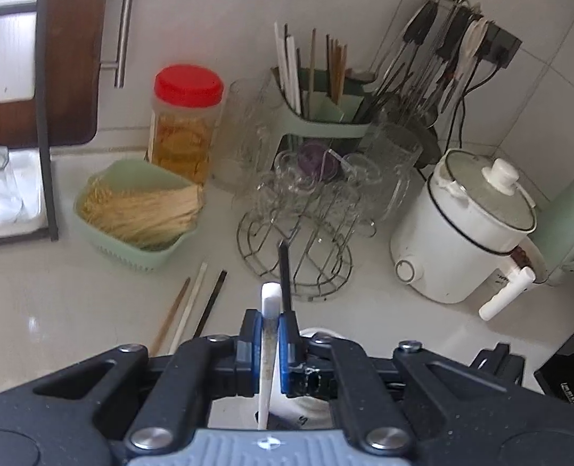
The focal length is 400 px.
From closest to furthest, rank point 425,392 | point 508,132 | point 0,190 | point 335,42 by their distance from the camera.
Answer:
point 425,392
point 0,190
point 335,42
point 508,132

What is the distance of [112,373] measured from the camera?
0.079 meters

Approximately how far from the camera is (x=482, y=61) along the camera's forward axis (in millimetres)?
769

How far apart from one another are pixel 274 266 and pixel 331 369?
42.5 centimetres

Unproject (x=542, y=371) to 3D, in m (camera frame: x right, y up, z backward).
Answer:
(0.434, -0.235, -0.545)

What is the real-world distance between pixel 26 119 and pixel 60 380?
1.464 feet

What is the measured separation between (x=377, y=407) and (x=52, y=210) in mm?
451

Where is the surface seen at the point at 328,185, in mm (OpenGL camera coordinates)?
(58, 66, -552)

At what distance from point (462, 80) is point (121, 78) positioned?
27.99 inches

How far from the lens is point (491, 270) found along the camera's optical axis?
0.533 meters

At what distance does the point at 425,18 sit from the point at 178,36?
38.8 cm

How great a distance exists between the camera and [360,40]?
0.616 metres

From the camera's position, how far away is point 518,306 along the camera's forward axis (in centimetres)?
65.3

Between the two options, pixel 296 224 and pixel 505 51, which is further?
pixel 505 51

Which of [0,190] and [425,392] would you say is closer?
[425,392]

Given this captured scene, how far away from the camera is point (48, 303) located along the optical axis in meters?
0.383

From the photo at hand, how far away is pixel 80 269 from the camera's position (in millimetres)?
427

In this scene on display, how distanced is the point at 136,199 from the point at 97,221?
0.054 m

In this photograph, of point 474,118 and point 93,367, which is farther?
point 474,118

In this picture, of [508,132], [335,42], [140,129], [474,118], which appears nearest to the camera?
[335,42]

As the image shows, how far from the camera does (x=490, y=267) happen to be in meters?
0.525

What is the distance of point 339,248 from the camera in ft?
1.947

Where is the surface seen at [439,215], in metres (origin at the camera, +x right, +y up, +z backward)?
(0.209, 0.024, -0.518)
